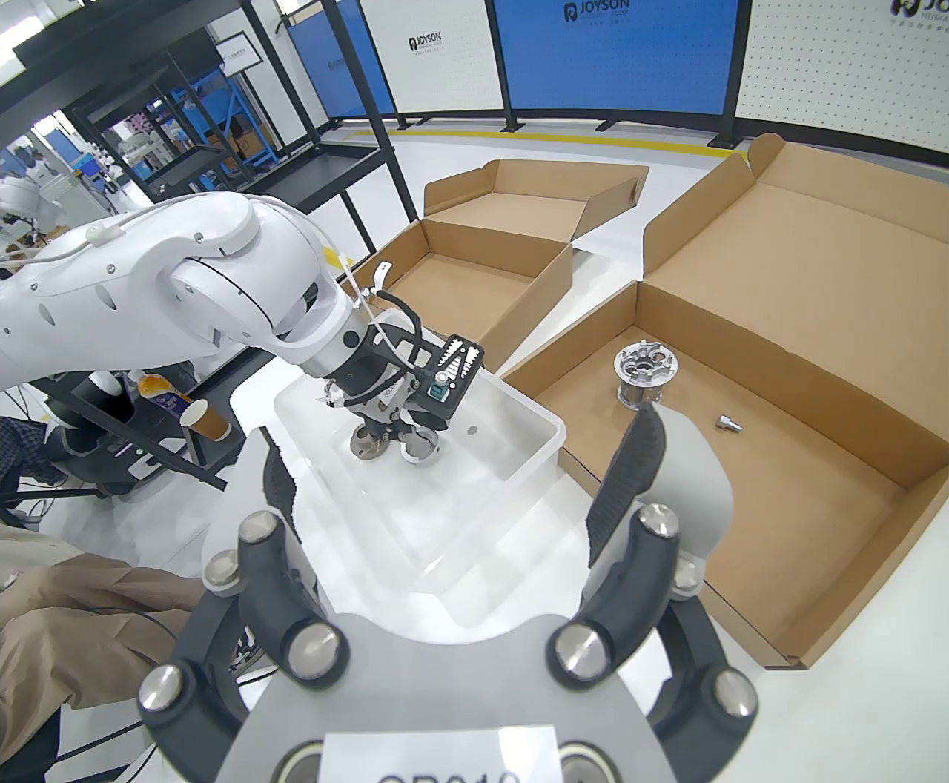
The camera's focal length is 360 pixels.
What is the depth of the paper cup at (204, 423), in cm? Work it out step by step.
Real span ~ 11.3 cm
Edge pixels: (188, 407), (221, 439)
Apparent span = sqrt((221 - 188)**2 + (439 - 407)**2) = 46 px
Depth = focal length * real span / apparent span = 360 * 11.3 / 46 = 88.4 cm
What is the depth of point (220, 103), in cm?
261.3
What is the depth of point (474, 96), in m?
2.413
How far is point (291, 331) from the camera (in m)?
0.292
